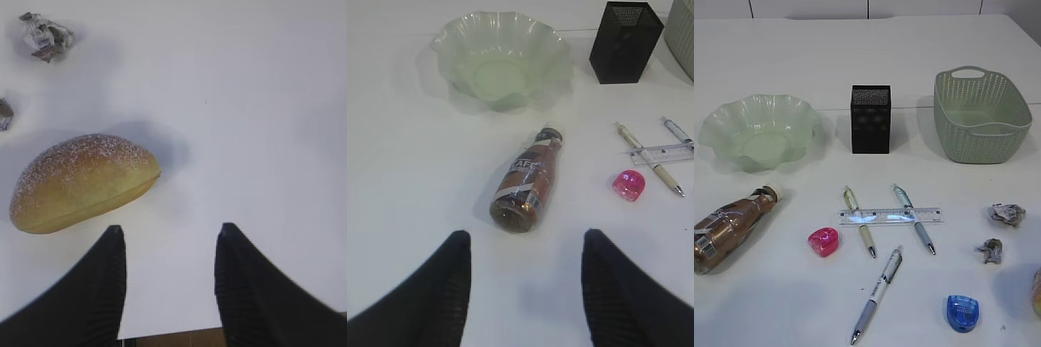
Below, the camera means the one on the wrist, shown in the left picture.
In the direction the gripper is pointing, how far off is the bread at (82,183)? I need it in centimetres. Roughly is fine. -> 12 centimetres
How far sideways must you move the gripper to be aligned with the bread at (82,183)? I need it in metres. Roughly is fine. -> left by 0.06 metres
